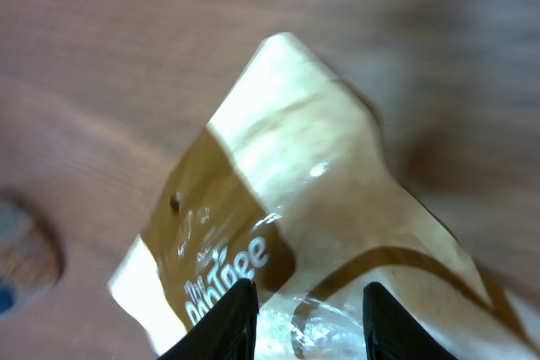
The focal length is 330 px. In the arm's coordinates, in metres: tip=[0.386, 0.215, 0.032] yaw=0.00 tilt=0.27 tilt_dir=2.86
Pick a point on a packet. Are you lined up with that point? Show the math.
Packet: at (285, 211)
Going straight down, the gripper lands at: (337, 245)
Error right in the image ≈ -0.020 m
Error up in the image ≈ 0.011 m
Image right, in the arm's axes = (cos(yaw), sin(yaw)) = (cos(0.00), sin(0.00)) = (1.000, 0.000)
Image up, in the arm's axes = (-sin(yaw), cos(yaw)) = (0.000, 1.000)
Move = error right · image right + error up · image up = -0.020 · (1.000, 0.000) + 0.011 · (0.000, 1.000) = (-0.020, 0.011) m
Target = tip + move = (0.386, 0.215) + (-0.020, 0.011) = (0.366, 0.226) m
Length of the move = √((-0.020)² + 0.011²) = 0.023 m
Lined up (within 0.02 m)? 0.023 ≥ 0.02, so no
